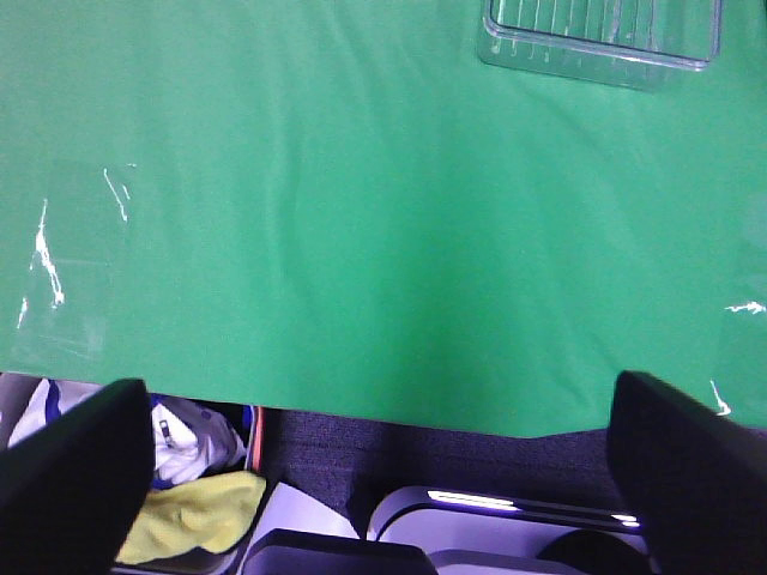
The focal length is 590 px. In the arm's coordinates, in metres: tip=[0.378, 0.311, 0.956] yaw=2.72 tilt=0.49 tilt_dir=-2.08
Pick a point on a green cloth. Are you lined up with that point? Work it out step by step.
Green cloth: pixel (379, 224)
Spot straight below the gripper: (353, 362)
Error right in the picture ≈ 0.014 m
Error up in the picture ≈ 0.083 m
Picture right, in the arm's axes = (cos(yaw), sin(yaw)) = (cos(2.72), sin(2.72)) = (-0.912, 0.409)
Picture up, in the arm's axes = (-sin(yaw), cos(yaw)) = (-0.409, -0.912)
Move = error right × picture right + error up × picture up = 0.014 × (-0.912, 0.409) + 0.083 × (-0.409, -0.912) = (-0.047, -0.070) m
Goal = tip + move = (0.378, 0.311) + (-0.047, -0.070) = (0.331, 0.241) m
Distance to move = √((-0.047)² + (-0.070)²) = 0.084 m
Lined up (within 0.02 m)? 0.084 ≥ 0.02, so no
